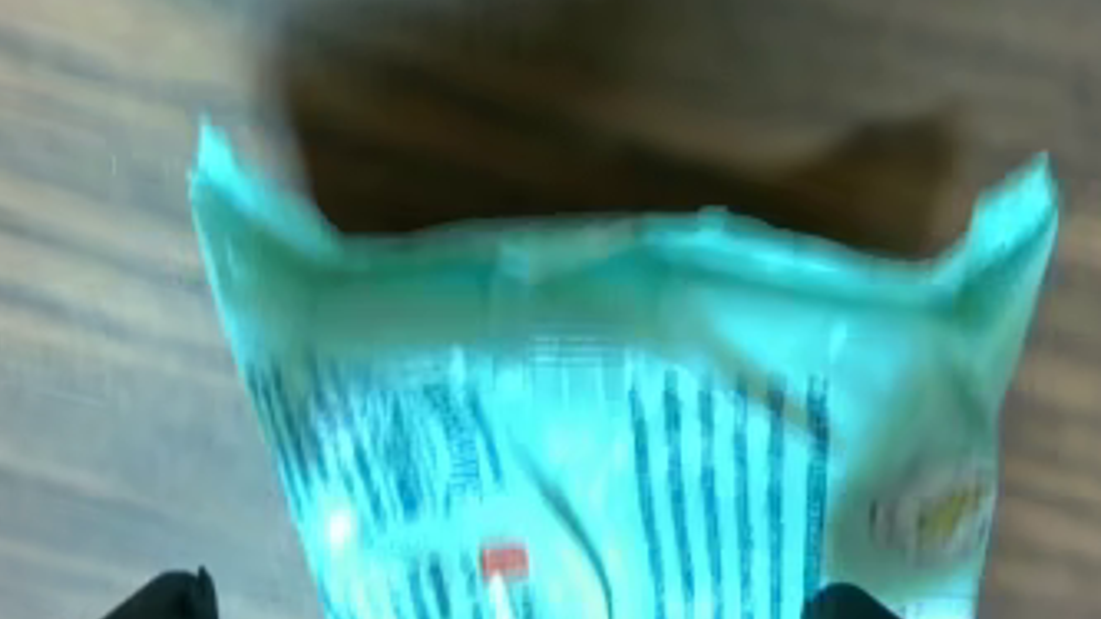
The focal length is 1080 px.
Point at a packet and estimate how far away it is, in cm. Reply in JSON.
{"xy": [629, 425], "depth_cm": 9.7}
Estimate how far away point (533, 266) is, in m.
0.099
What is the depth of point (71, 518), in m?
0.144
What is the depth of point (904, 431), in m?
0.102
